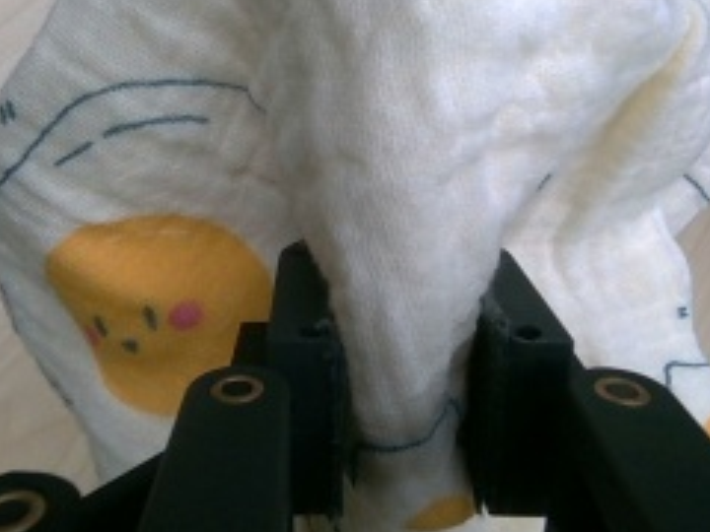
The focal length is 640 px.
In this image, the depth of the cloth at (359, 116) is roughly 0.079m.
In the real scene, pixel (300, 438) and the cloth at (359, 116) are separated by 0.041m, point to point.
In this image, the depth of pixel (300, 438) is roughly 0.080m.
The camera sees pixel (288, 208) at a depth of 0.099m.
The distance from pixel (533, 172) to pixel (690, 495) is 0.049m.
